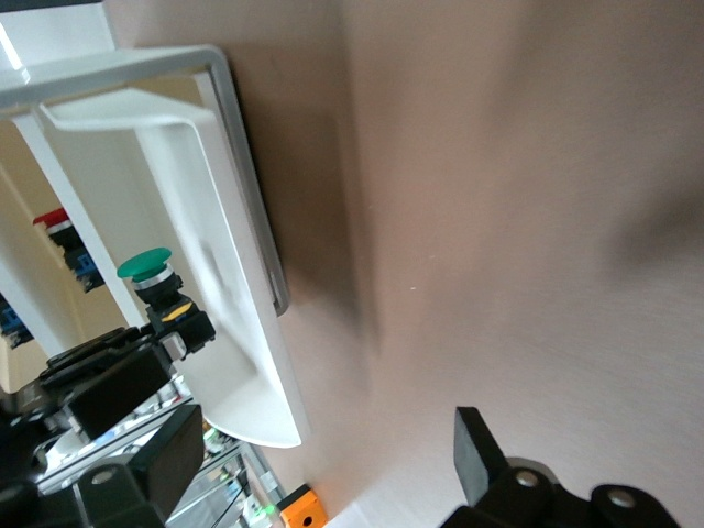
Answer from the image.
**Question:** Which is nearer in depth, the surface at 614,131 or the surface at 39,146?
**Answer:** the surface at 614,131

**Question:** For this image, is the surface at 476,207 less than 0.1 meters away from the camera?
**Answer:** nope

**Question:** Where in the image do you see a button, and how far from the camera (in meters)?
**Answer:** 155,288, 0.343 meters

